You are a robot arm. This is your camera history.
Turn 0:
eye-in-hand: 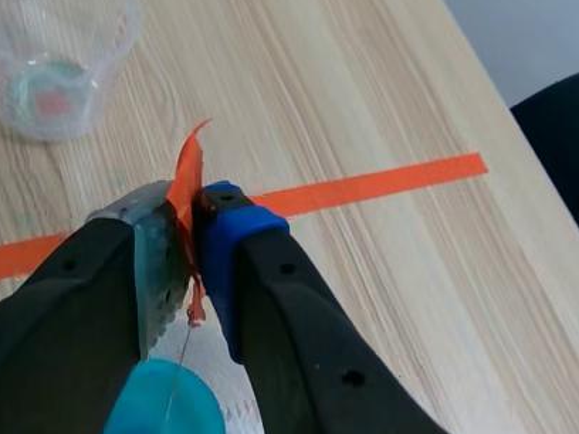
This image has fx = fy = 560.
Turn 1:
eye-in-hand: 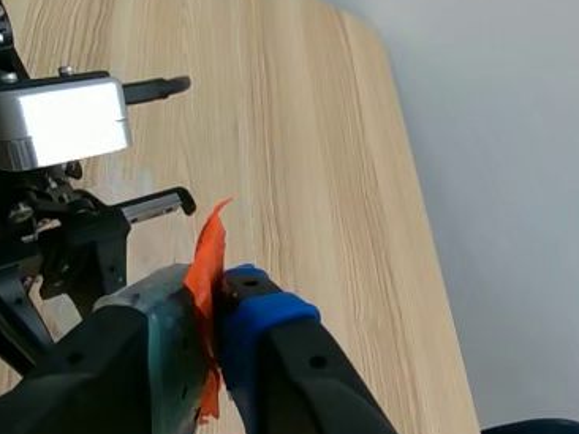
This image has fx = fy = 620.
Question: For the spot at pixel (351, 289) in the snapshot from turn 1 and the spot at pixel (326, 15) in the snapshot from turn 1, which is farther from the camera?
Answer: The spot at pixel (326, 15) in the snapshot from turn 1.

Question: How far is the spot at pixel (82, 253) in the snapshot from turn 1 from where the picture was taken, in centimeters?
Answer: About 25.4 cm.

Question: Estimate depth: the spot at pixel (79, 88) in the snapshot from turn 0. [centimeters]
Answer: About 27.6 cm.

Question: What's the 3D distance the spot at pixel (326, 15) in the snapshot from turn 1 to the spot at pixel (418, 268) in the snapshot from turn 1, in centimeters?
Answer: About 41.3 cm.

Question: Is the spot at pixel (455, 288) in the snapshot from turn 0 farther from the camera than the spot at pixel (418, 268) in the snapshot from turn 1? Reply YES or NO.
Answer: NO.

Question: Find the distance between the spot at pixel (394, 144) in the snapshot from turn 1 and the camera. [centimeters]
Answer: About 82.2 cm.

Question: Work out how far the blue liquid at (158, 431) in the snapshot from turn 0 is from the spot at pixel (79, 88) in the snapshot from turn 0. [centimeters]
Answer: About 18.4 cm.

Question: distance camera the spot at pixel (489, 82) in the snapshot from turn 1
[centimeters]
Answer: About 93.5 cm.

